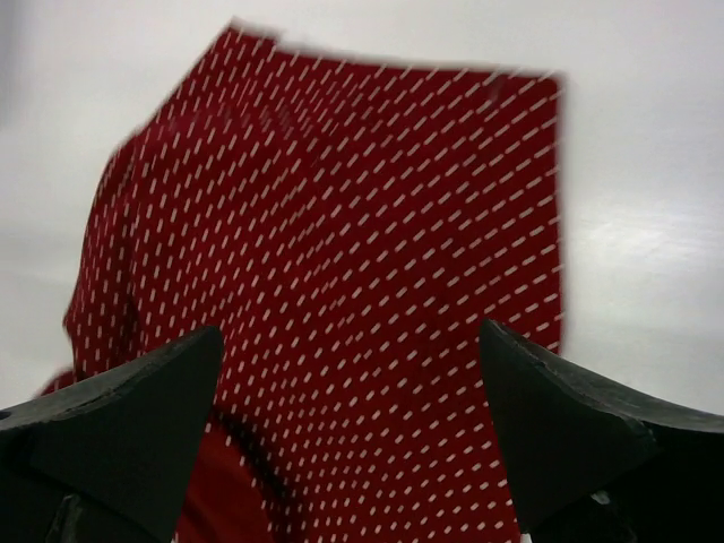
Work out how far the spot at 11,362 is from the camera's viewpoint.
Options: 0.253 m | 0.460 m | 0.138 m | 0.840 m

0.460 m

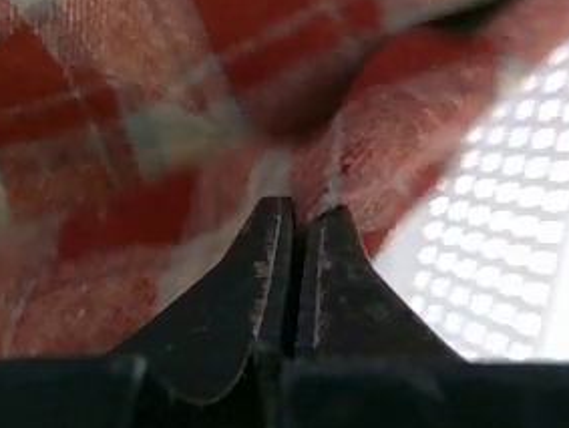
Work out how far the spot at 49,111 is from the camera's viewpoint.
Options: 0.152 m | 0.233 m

0.233 m

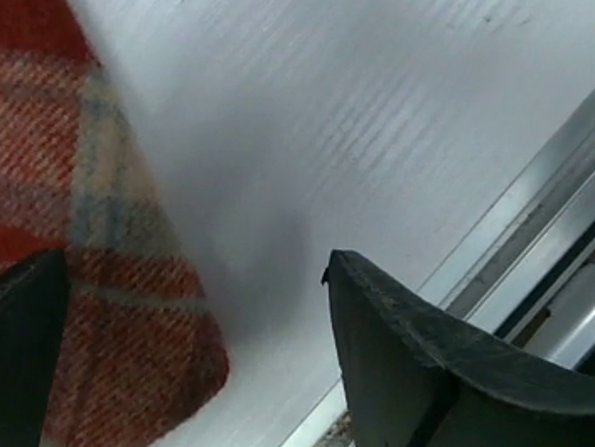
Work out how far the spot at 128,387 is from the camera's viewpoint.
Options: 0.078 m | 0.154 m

0.154 m

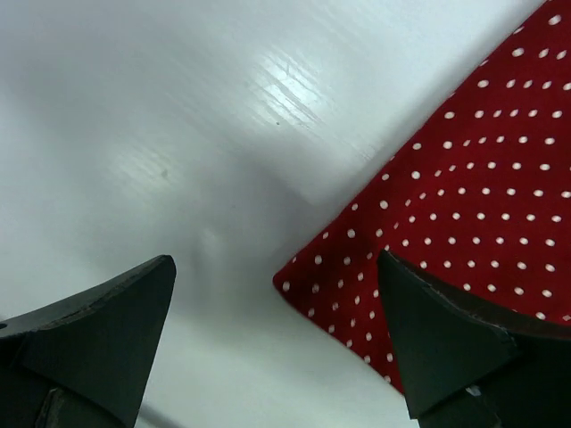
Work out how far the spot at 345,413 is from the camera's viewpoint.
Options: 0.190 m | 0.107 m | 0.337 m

0.190 m

